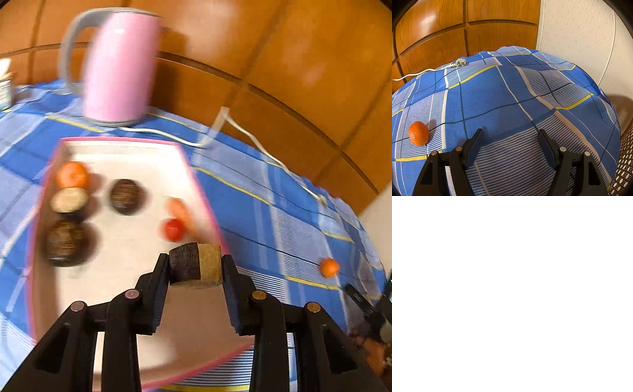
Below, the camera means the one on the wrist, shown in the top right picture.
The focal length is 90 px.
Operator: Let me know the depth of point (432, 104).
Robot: 14.9 cm.
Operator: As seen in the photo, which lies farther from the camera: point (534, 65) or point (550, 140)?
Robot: Point (534, 65).
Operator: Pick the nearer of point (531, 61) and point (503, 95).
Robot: Point (503, 95).
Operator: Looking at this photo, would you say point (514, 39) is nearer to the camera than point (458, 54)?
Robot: No.
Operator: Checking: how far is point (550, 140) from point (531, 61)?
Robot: 30.2 cm.
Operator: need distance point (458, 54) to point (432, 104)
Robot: 29.3 cm.
